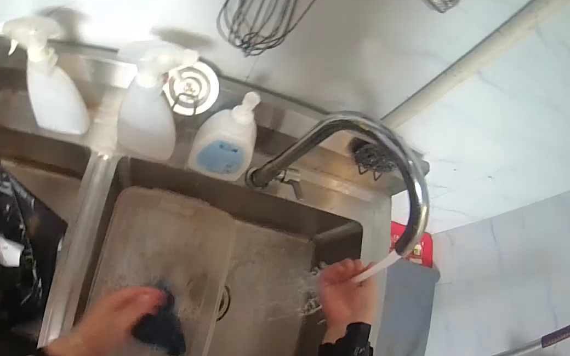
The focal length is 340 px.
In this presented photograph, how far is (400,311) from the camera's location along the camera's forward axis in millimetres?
967

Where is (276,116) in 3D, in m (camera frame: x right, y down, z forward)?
(-0.012, -0.111, 0.604)

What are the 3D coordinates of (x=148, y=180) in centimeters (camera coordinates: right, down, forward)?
(-29.4, 0.3, 68.8)

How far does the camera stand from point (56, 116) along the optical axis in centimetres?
46.9

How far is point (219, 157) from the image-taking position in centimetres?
52.0

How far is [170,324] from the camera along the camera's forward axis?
25.08 inches

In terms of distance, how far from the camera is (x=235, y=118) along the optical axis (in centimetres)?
45.1

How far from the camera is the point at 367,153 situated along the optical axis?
58.6 cm

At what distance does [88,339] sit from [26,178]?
644 millimetres

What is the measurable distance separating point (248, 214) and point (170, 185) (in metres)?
0.196

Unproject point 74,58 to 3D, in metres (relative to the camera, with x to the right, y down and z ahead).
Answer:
(-0.343, -0.220, 0.471)

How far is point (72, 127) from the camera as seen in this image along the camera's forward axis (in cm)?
50.8

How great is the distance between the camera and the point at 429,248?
1.156 m

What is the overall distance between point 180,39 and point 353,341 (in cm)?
47.5

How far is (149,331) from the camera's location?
620 millimetres
